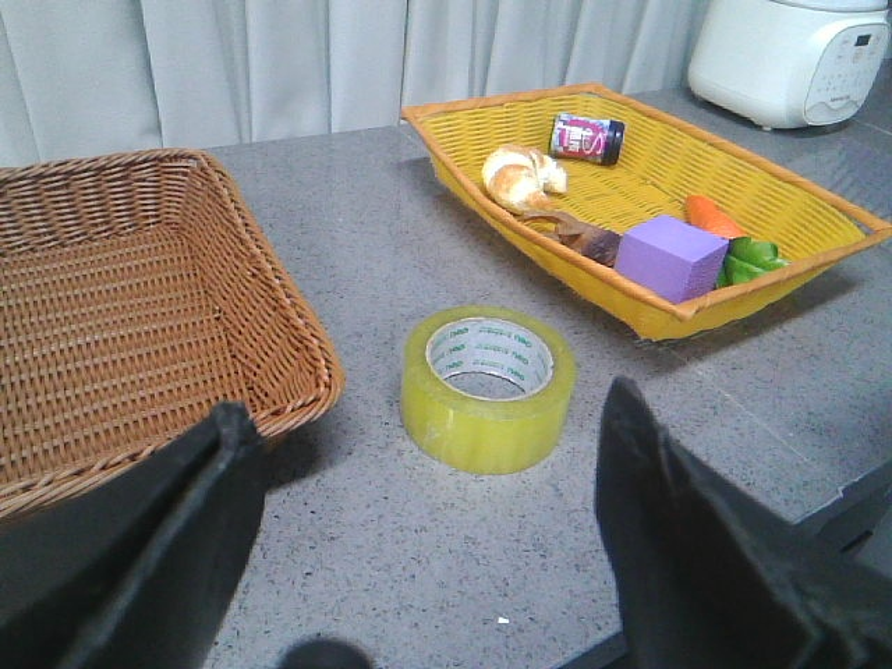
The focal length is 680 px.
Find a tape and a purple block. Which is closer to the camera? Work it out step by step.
Tape: at (481, 432), depth ≈ 39.9 cm
Purple block: at (671, 257), depth ≈ 50.2 cm
Compare the depths: 39.9 < 50.2
Answer: tape
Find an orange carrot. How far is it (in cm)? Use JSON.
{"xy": [704, 215], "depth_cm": 64.9}
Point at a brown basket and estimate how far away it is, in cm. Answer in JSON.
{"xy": [154, 307], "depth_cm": 50.2}
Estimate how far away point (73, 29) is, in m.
0.625
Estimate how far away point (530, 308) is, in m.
0.561
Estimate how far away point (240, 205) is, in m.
0.520
